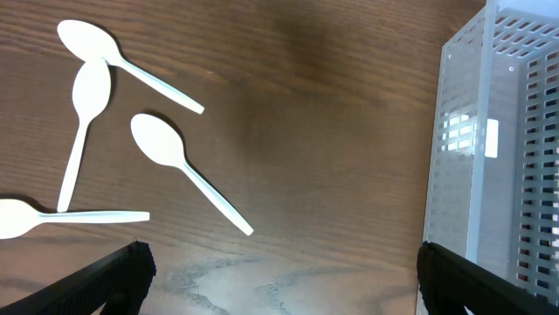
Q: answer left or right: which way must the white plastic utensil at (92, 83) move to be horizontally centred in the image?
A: right
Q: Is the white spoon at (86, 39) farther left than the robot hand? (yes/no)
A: yes
